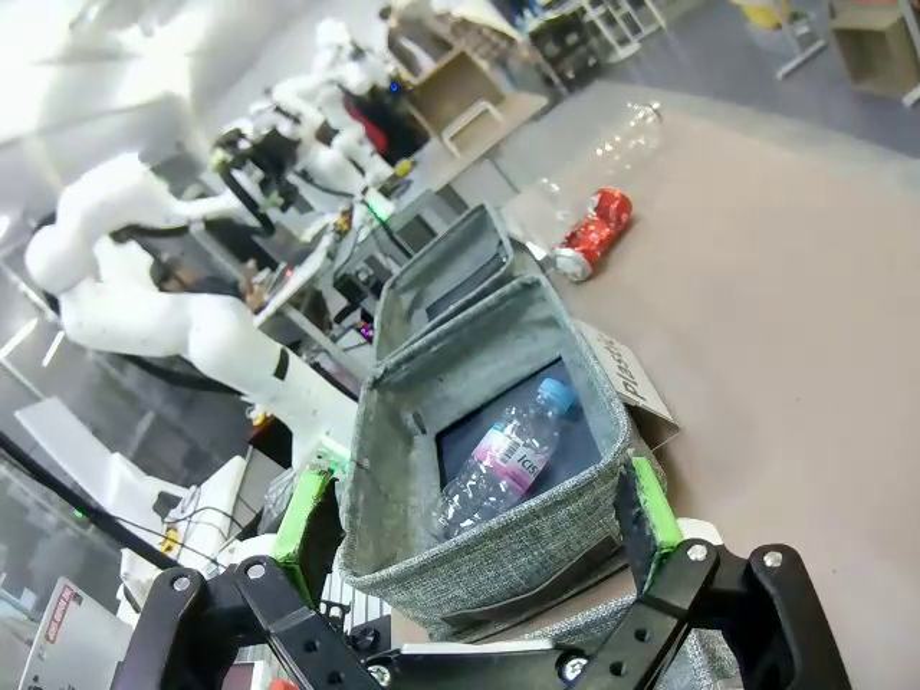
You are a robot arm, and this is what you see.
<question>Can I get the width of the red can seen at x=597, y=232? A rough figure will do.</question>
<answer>around 5 centimeters</answer>
